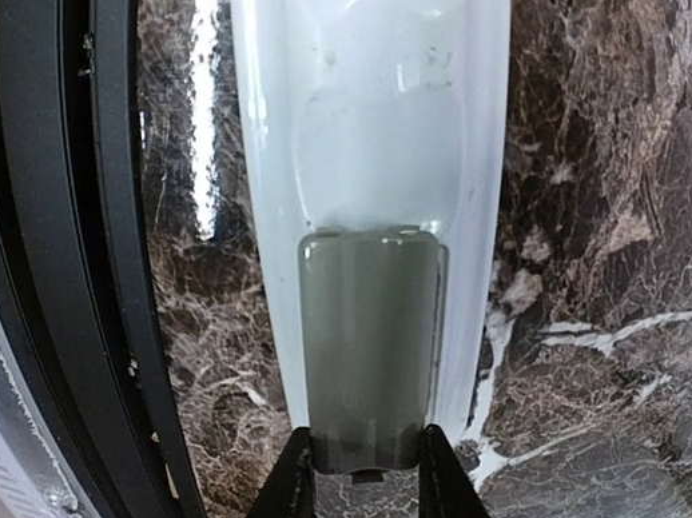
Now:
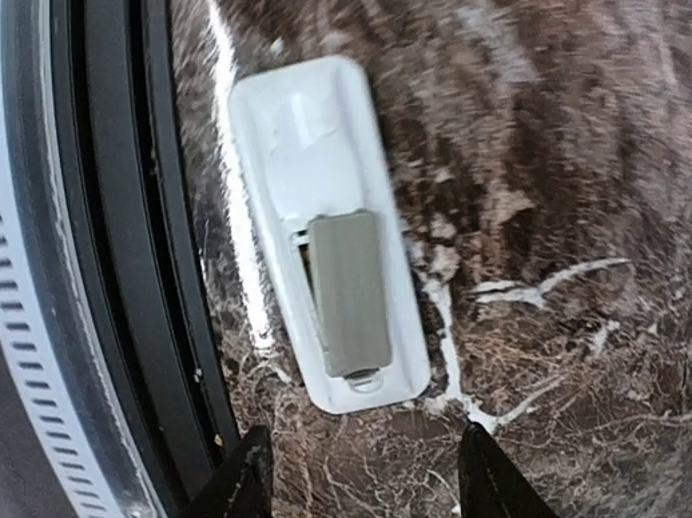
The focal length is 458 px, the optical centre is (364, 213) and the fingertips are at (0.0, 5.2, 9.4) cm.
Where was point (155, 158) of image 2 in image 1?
[90, 52]
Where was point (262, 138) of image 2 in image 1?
[297, 63]
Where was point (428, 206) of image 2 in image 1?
[527, 214]
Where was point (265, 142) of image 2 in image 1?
[301, 72]
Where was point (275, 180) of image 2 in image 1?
[310, 155]
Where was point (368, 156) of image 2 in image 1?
[486, 136]
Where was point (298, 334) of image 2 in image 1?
[289, 359]
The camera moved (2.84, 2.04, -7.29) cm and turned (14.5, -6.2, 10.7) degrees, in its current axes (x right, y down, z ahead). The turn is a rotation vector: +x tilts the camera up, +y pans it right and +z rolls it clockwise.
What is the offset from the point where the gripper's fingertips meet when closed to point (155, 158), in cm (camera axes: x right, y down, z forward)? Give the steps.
Match in image 1: (90, 52)
Lens distortion: too large to triangulate
Depth by eye ≈ 17.1 cm
Right of the camera ≈ -8.4 cm
Down from the camera ≈ -2.2 cm
From the fingertips = (right, down, depth) - fingertips = (-8.4, -2.2, 17.1) - (0.0, 5.2, 9.4) = (-8.4, -7.4, 7.7) cm
Between the fingers? no
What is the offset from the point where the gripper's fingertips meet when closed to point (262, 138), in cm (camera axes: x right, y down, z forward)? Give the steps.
Match in image 1: (297, 63)
Lens distortion: small
With the camera's turn undone = (297, 63) rotated by (-14.5, 6.2, -10.7) degrees = (334, 194)
Shift in x = 334 - 262 = 72 px
Pixels from centre = 334 - 364 = -30 px
Depth = (focal length · move right - pixels from centre · move ahead) / shift = (458 · 2.84 - (-30) · (-7.29)) / 72 = (1300.72 - 218.7) / 72 = 1082.02 / 72 = 15.0 cm
Right of the camera = (x - centre x) · depth / focal length = (262 - 364) · 15.0 / 458 = -3.3 cm
Down from the camera = (y - centre y) · depth / focal length = (138 - 213) · 15.0 / 458 = -2.5 cm
From the fingertips = (right, down, depth) - fingertips = (-3.3, -2.5, 15.0) - (0.0, 5.2, 9.4) = (-3.3, -7.7, 5.6) cm
Between the fingers? no
